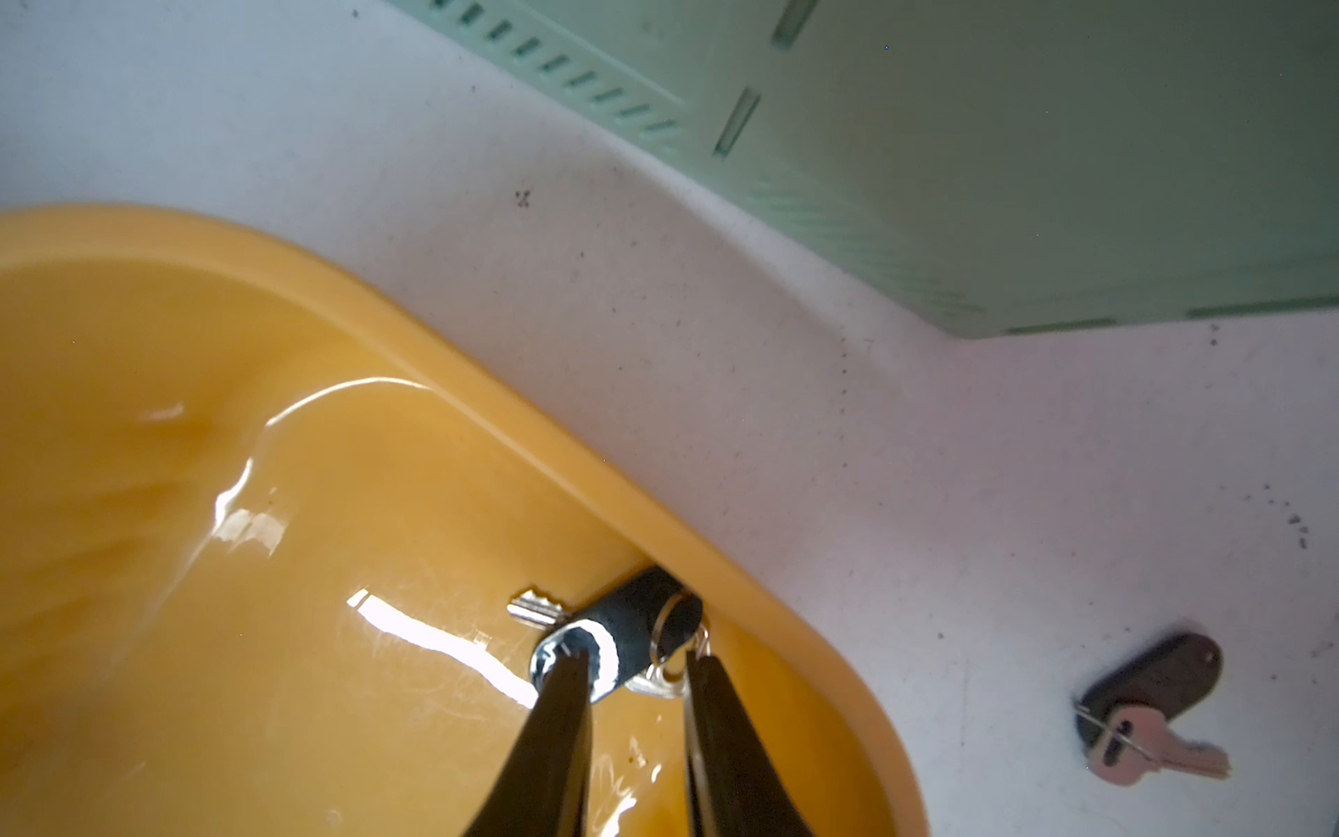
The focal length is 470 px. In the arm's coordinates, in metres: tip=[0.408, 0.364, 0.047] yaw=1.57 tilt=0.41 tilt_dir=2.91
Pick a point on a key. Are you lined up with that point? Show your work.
Key: at (1137, 748)
Where the gripper would land: (641, 631)
Error right in the picture ≈ 0.152 m
Error up in the picture ≈ -0.044 m
Picture right, in the arm's axes = (cos(yaw), sin(yaw)) = (cos(1.57), sin(1.57)) = (0.001, 1.000)
Picture up, in the arm's axes = (-sin(yaw), cos(yaw)) = (-1.000, 0.001)
Move = error right · picture right + error up · picture up = 0.152 · (0.001, 1.000) + (-0.044) · (-1.000, 0.001) = (0.044, 0.152) m
Target = tip + move = (0.408, 0.364) + (0.044, 0.152) = (0.452, 0.516) m
Length of the move = √(0.044² + 0.152²) = 0.158 m
Lined up (within 0.02 m)? 0.158 ≥ 0.02, so no
